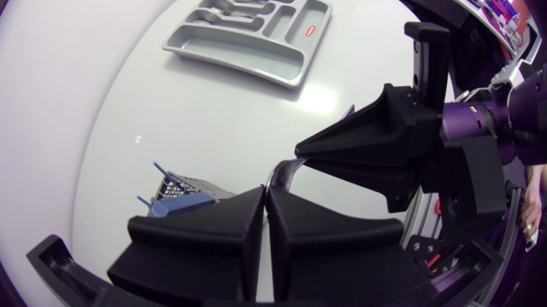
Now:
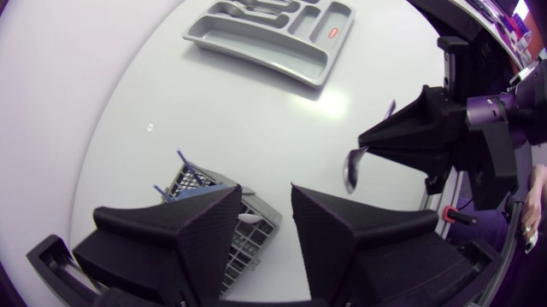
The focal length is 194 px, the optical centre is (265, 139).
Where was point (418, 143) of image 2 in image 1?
moved
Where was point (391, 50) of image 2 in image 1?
[371, 44]
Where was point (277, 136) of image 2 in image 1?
[257, 140]
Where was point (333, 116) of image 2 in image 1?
[313, 116]
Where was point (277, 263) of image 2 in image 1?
[267, 264]
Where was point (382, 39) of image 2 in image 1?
[361, 33]
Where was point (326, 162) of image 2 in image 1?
hidden
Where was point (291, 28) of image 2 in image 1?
[266, 30]
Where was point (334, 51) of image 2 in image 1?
[311, 50]
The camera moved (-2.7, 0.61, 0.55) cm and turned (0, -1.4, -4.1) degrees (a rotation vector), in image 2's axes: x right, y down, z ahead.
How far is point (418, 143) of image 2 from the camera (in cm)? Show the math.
Same point in image 1: it moved, so can't triangulate
Depth by eye ≈ 11.6 cm
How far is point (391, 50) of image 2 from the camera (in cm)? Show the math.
Same point in image 1: (371, 44)
Lens distortion: too large to triangulate
Depth by eye ≈ 36.7 cm
